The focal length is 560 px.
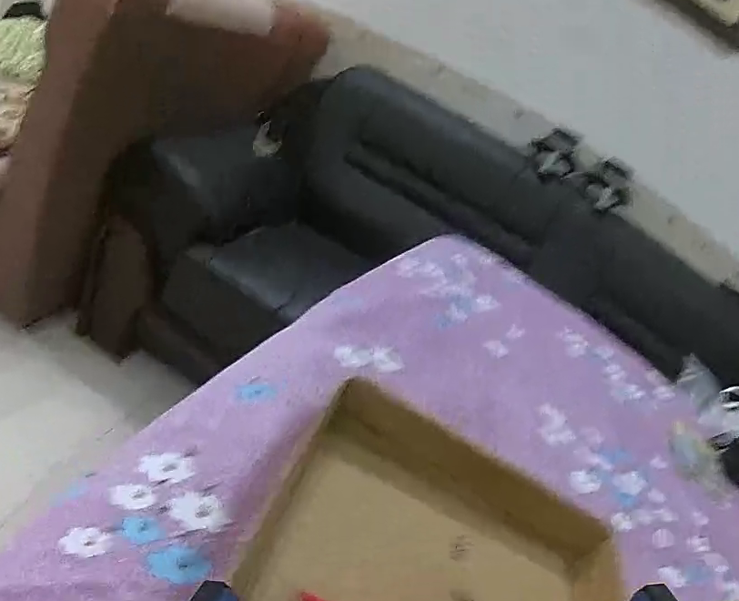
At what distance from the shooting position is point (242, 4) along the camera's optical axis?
127.2 centimetres

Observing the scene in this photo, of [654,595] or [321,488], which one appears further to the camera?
[321,488]

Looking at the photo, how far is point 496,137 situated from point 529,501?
1466 millimetres

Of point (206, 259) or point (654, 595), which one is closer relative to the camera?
point (654, 595)

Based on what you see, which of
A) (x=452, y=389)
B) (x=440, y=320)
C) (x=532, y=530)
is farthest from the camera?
(x=440, y=320)

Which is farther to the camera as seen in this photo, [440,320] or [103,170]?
[103,170]

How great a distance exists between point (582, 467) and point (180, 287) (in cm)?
101.5

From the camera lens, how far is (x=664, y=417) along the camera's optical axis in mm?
636

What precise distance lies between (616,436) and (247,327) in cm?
85.4

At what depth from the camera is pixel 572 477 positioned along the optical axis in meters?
0.412

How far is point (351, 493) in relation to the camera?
11.50 inches

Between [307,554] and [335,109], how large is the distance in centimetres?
151.6

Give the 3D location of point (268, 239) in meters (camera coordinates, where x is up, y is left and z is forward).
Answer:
(0.158, 0.255, 1.398)

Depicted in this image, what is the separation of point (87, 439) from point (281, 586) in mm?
1059

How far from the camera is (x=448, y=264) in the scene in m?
0.670

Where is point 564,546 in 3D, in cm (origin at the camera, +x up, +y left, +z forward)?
(-15.7, -12.7, 32.2)

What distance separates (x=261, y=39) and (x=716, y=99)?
1.343 metres

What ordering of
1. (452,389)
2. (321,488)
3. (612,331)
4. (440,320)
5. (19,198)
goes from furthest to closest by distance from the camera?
(612,331) → (19,198) → (440,320) → (452,389) → (321,488)

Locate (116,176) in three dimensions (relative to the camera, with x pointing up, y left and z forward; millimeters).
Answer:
(326, 605, 1239)

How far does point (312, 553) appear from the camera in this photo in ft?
0.804

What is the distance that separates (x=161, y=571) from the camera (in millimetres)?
197

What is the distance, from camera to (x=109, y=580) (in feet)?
0.601

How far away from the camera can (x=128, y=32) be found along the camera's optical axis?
0.987 metres
